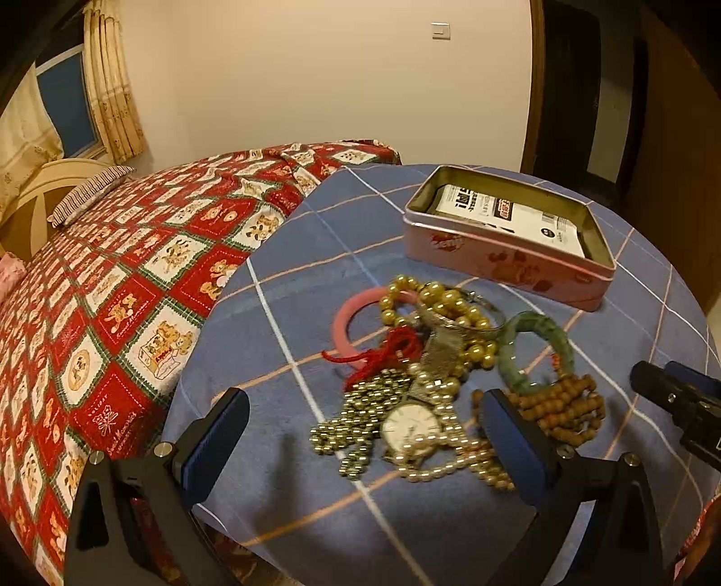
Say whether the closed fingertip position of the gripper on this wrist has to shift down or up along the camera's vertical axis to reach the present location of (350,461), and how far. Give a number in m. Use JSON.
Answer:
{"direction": "down", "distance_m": 0.041}

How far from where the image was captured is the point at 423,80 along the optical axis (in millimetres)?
974

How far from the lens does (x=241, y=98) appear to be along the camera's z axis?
1.250 metres

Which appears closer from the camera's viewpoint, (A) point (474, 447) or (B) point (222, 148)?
(A) point (474, 447)

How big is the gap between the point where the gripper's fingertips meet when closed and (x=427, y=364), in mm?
37

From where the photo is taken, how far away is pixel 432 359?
142mm

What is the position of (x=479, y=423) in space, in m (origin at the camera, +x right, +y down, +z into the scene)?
(0.067, 0.066, 0.142)

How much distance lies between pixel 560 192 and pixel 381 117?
1208 mm

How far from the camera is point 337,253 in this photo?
0.253 m

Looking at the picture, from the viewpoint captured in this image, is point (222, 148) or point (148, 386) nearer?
point (148, 386)

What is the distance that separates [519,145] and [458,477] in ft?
4.899

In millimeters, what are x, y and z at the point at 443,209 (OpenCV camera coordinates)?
(95, -121, 306)

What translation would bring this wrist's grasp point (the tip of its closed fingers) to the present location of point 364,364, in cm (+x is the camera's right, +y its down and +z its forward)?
(0.1, -0.3, 3.2)

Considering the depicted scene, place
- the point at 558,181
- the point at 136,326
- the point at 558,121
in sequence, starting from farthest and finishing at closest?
the point at 558,181 → the point at 558,121 → the point at 136,326

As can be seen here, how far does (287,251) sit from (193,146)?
2.246 m

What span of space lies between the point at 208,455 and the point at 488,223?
322mm

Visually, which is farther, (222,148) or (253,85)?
(222,148)

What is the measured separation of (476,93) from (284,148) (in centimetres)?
101.2

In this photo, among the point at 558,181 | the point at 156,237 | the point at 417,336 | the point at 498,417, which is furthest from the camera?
the point at 558,181

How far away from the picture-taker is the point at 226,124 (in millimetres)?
1419

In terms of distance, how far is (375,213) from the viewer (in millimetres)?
300

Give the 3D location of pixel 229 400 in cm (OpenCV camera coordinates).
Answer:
(-5.0, 3.4, 9.2)

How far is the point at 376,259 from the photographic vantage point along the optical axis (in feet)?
0.811

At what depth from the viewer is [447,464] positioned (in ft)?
0.396

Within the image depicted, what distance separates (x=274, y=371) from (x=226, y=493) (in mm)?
83

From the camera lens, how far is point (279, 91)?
1192 millimetres

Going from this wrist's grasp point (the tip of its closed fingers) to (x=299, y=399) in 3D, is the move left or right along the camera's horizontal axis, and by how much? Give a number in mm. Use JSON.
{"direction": "left", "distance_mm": 36}
